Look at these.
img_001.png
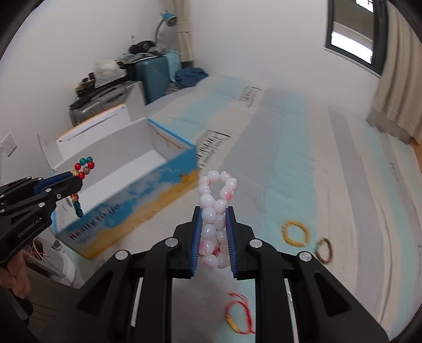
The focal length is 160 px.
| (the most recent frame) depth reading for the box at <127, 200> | 26.0cm |
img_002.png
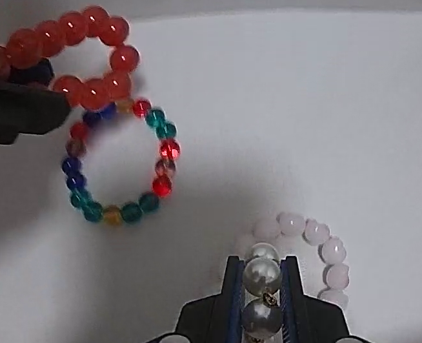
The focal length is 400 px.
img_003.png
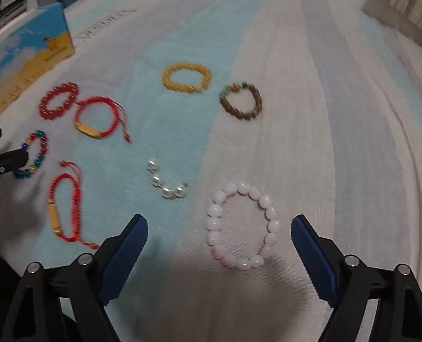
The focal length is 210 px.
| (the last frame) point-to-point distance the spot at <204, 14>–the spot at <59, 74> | 36.1cm |
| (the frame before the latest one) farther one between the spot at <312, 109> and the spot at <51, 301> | The spot at <312, 109> |
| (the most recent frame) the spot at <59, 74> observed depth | 26.2cm |
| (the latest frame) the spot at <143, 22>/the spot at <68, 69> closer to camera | The spot at <68, 69> |
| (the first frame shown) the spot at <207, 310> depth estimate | 20.8cm |
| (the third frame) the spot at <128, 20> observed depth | 37.8cm |
